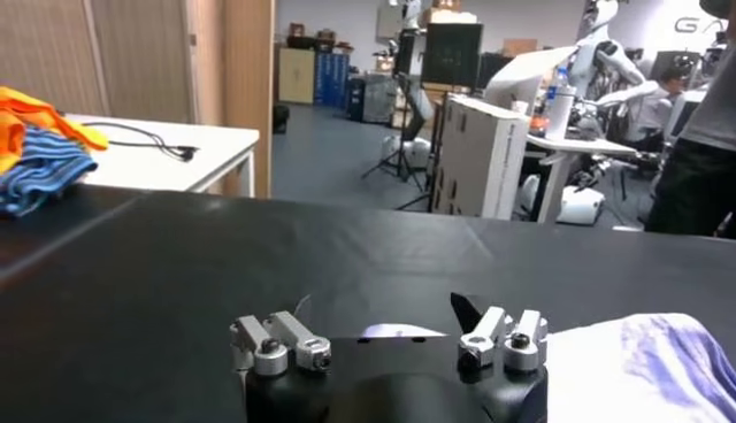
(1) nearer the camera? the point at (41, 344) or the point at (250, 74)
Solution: The point at (41, 344) is nearer the lens.
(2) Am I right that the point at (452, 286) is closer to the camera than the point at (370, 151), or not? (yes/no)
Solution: Yes.
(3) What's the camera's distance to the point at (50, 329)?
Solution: The depth is 315 mm.
